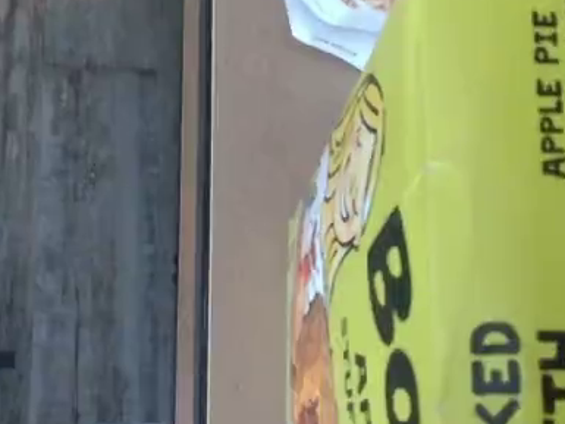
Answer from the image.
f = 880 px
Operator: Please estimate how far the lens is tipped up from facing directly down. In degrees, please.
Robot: ~20°
